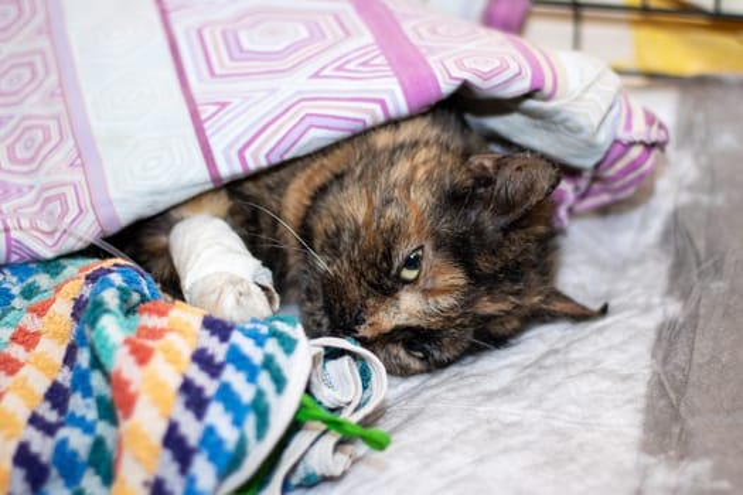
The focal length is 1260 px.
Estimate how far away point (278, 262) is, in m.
0.632
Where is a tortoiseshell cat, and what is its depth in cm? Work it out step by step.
Location: (395, 241)
Edge pixels: (119, 236), (552, 253)
Size in pixels = √((552 - 119)² + (253 - 236)²) = 433 px
Physical size ≈ 20.0 cm
Distance from the camera = focal length · physical size / size in pixels = 1260 · 20.0 / 433 = 58.2 cm
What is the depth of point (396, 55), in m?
0.598
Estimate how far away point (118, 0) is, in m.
0.622
